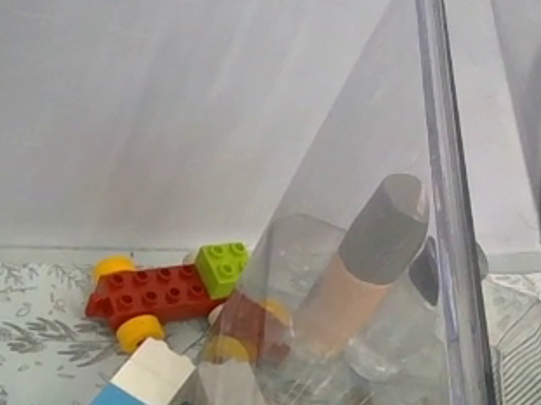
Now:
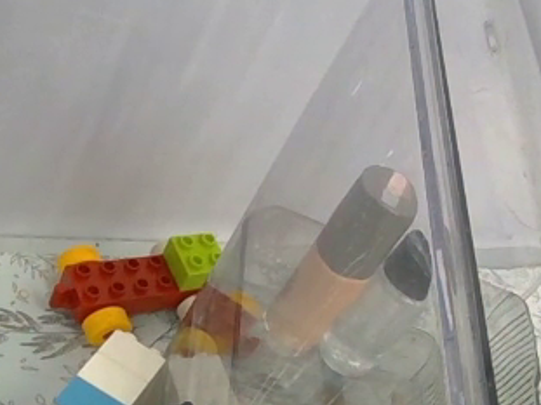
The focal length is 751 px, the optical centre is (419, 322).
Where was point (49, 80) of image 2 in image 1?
[83, 96]
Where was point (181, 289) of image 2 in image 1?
[212, 297]
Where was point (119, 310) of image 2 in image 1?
[151, 318]
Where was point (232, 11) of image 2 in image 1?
[257, 24]
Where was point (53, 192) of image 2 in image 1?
[88, 204]
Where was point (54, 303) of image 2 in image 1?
[90, 312]
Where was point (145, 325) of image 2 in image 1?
[177, 333]
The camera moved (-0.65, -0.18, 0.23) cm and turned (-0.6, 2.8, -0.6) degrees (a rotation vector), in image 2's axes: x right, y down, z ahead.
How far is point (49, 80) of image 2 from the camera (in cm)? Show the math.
In image 1: (83, 96)
Lens distortion: small
Corrected for the turn = (83, 96) rotated by (0.6, -2.8, 0.6) degrees = (39, 78)
Parallax in x = 39 − 49 = -10 px
Pixels from centre = 39 − 419 = -380 px
Depth = (focal length × move right − pixels from centre × move ahead) / parallax = (751 × (-0.65) − (-380) × 0.23) / (-10) = (-488.15 − (-87.4)) / (-10) = -400.75 / (-10) = 40.1 cm
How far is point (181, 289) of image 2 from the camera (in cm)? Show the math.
In image 1: (212, 297)
Lens distortion: small
Corrected for the turn = (212, 297) rotated by (0.6, -2.8, 0.6) degrees = (172, 286)
Parallax in x = 172 − 181 = -9 px, too small to triangulate
Estimated depth ≈ 49.0 cm
